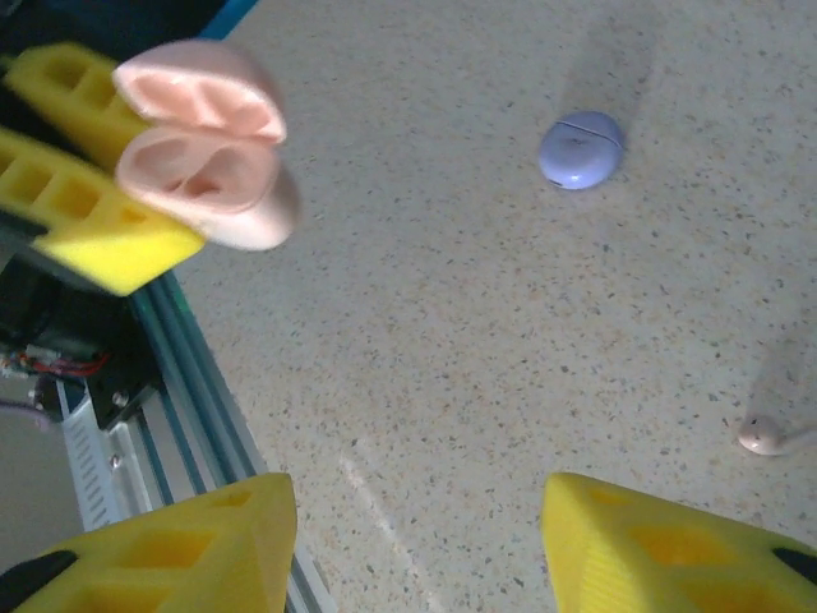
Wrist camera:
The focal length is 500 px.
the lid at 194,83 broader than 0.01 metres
Yes

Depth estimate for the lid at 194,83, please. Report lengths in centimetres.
11.6 centimetres

